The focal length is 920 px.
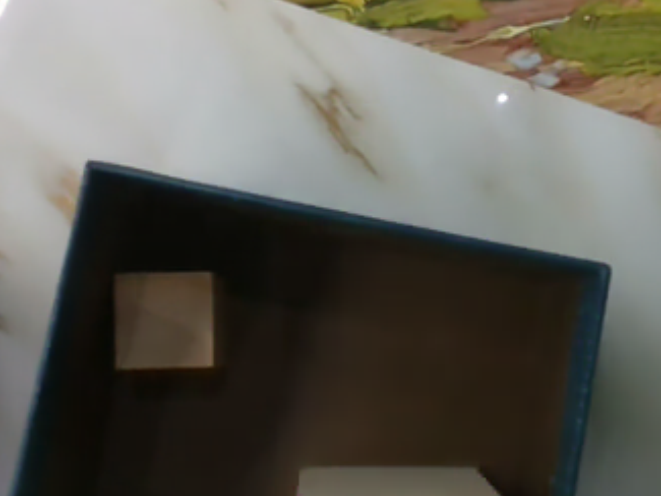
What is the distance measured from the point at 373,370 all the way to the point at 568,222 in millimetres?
86

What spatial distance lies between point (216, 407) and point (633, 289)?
0.497 ft

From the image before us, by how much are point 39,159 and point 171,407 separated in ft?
0.34

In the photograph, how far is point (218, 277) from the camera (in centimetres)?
31.4

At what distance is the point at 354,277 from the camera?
32.2 cm

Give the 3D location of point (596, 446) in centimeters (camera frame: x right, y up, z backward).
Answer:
(9.2, -6.8, -31.1)

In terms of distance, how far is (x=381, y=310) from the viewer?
1.051ft

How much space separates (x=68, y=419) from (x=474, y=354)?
134 mm

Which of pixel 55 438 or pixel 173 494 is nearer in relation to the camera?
pixel 55 438

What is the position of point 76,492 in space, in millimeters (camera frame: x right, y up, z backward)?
(-81, -79, -300)

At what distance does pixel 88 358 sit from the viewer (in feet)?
0.95

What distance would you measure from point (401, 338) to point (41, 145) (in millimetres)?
148

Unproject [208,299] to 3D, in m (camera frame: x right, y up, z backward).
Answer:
(-0.039, -0.017, -0.297)

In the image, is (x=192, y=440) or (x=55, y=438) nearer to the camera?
(x=55, y=438)

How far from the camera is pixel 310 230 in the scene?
324mm

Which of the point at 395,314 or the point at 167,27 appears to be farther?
the point at 167,27

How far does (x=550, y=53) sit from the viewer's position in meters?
0.33

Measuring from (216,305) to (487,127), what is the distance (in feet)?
0.38

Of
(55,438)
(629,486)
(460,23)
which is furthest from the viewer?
(460,23)

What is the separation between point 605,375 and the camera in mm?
313

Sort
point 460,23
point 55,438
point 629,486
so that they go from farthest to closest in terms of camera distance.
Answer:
point 460,23 → point 629,486 → point 55,438

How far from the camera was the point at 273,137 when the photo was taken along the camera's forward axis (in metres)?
0.33

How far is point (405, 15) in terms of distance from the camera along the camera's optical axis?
0.33 m
